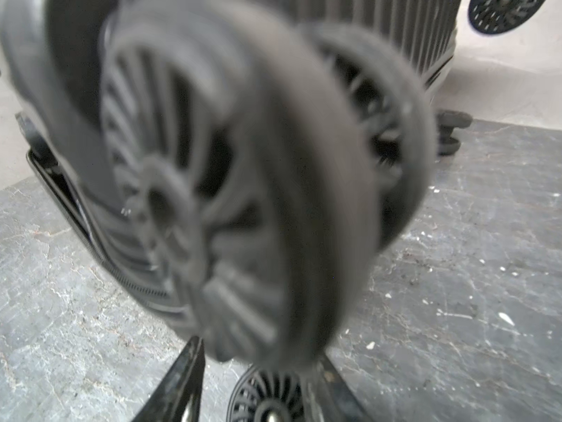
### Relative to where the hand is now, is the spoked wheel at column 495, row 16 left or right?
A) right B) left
A)

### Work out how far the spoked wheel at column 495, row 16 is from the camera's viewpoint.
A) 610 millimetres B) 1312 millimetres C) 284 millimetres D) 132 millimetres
C)

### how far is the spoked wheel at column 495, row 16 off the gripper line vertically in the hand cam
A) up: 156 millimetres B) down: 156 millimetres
A)

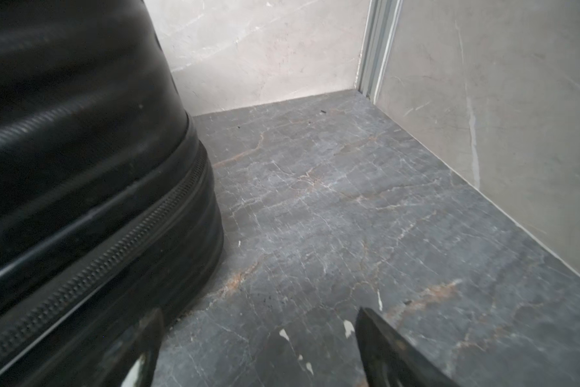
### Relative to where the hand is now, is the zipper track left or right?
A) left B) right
A)

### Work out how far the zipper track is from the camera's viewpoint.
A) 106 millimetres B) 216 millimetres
A)

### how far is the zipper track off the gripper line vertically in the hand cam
Up: 15 millimetres.

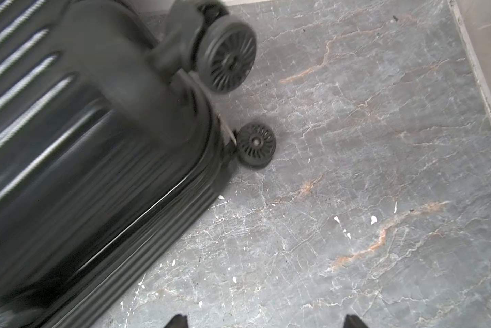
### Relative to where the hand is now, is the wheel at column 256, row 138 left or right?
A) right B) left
B)

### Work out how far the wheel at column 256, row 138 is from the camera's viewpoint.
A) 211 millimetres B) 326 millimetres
B)

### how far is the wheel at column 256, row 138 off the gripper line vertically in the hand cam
Up: 7 millimetres.

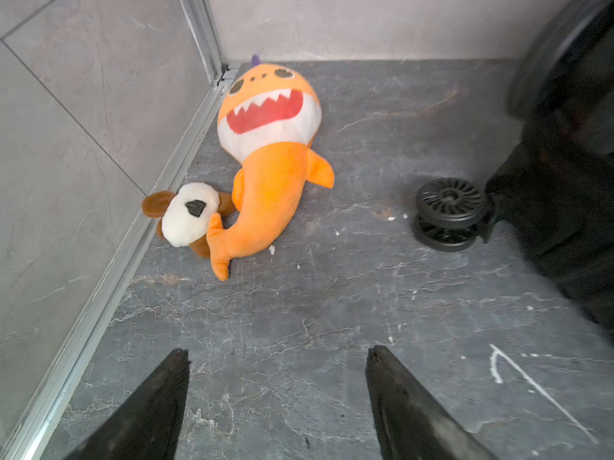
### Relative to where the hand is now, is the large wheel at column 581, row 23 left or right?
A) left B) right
B)

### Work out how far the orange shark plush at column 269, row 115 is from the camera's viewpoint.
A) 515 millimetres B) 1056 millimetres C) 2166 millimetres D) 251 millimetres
D)

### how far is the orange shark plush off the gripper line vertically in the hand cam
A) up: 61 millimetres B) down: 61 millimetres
A)

